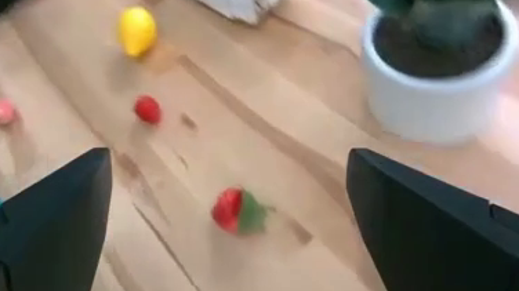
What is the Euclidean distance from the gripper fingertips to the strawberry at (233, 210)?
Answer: 226 millimetres
